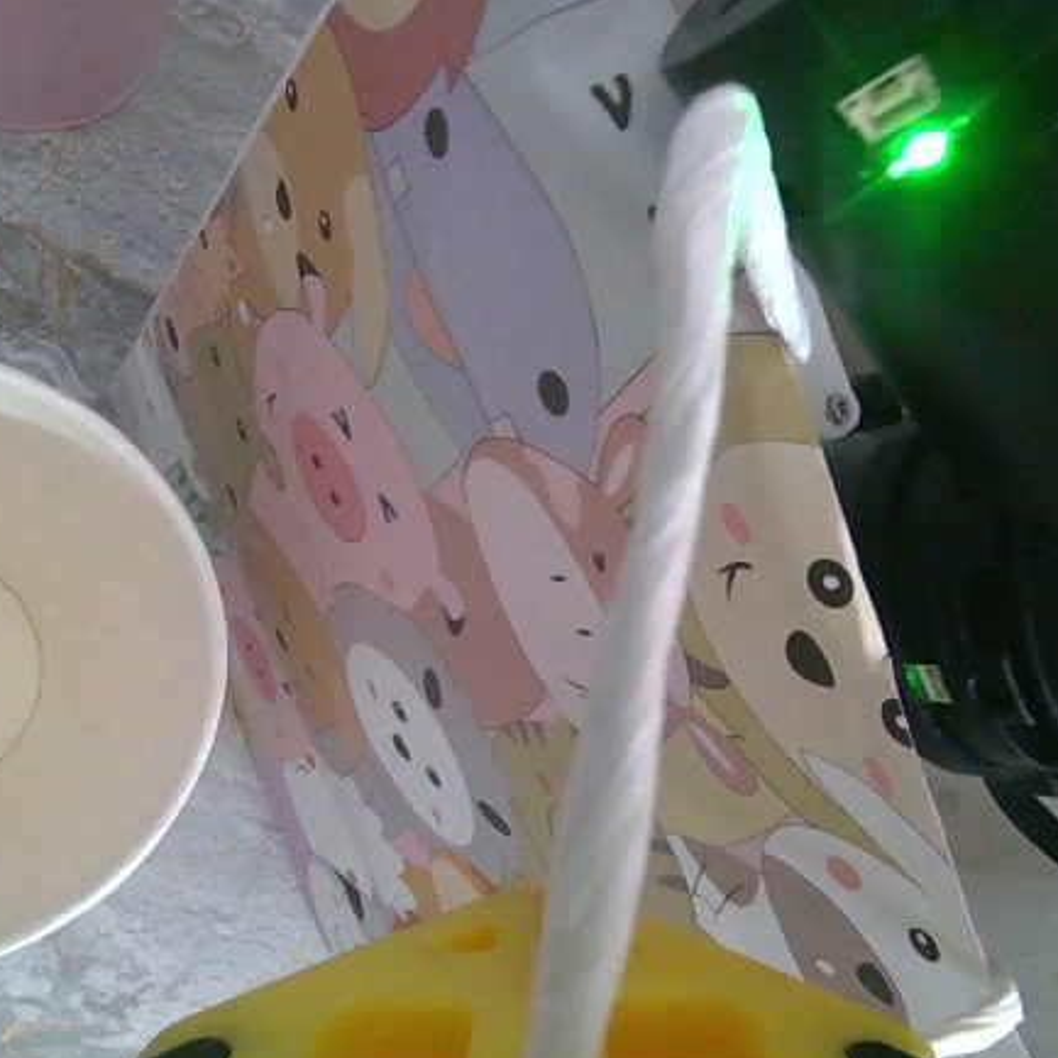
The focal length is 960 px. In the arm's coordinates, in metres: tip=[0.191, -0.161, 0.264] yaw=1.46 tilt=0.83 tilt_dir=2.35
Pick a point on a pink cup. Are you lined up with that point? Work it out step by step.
Pink cup: at (18, 62)
Going straight down, the gripper lands at: (81, 806)
Offset right in the image ≈ -0.038 m
Offset up in the image ≈ 0.238 m
Image right, in the arm's axes = (cos(yaw), sin(yaw)) = (cos(1.46), sin(1.46)) = (0.111, 0.994)
Image up, in the arm's axes = (-sin(yaw), cos(yaw)) = (-0.994, 0.111)
Move = offset right × image right + offset up × image up = -0.038 × (0.111, 0.994) + 0.238 × (-0.994, 0.111) = (-0.241, -0.011) m
New position = tip + move = (0.191, -0.161) + (-0.241, -0.011) = (-0.050, -0.172) m
Distance to move = √((-0.241)² + (-0.011)²) = 0.241 m
Lined up (within 0.02 m)? 0.241 ≥ 0.02, so no
